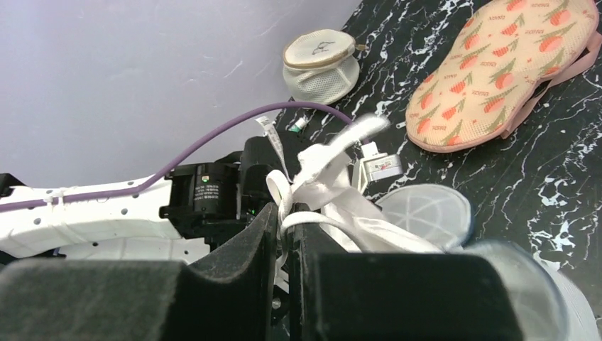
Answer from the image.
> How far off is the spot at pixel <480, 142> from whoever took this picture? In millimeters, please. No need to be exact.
Approximately 426 mm.
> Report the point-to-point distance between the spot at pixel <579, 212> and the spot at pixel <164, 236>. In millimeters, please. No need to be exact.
Approximately 488 mm.
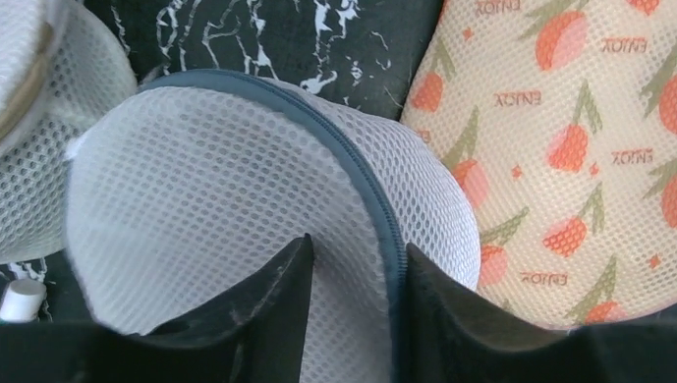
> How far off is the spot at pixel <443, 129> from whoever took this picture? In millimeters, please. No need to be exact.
Approximately 218 mm.
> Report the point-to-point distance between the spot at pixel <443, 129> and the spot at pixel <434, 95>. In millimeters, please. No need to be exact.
Approximately 18 mm.
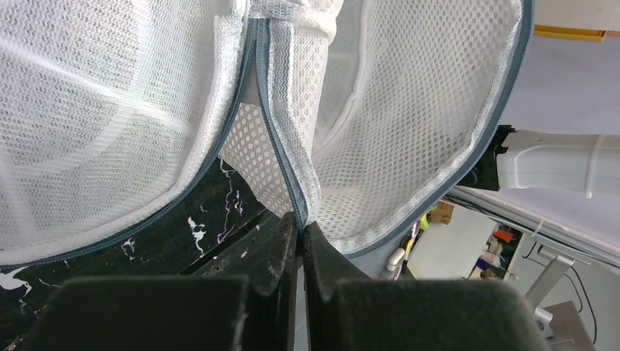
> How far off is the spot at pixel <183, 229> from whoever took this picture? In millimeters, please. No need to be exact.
Approximately 228 mm.
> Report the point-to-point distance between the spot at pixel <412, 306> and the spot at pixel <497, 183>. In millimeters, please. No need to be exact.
Approximately 433 mm.
